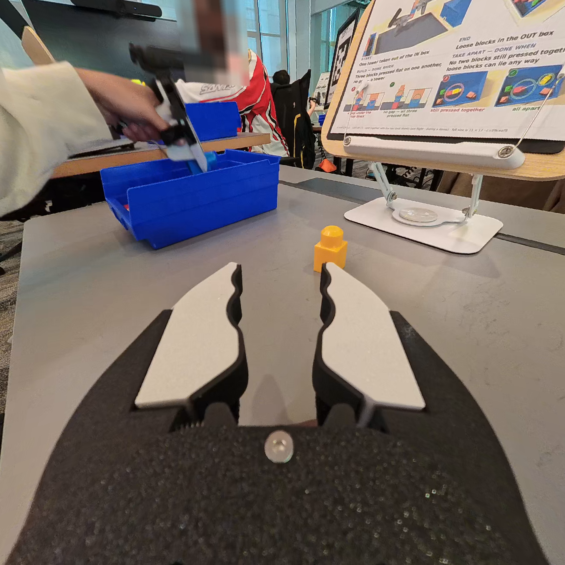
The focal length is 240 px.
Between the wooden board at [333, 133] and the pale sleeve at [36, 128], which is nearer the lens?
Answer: the pale sleeve
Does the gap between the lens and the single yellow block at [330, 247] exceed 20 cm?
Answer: yes
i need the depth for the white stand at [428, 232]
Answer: 38.6 cm
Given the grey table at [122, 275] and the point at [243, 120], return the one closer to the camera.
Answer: the grey table at [122, 275]
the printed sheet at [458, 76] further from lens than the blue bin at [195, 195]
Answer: no
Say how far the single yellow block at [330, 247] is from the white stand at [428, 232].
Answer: 20.6 cm
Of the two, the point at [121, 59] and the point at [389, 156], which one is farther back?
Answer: the point at [121, 59]
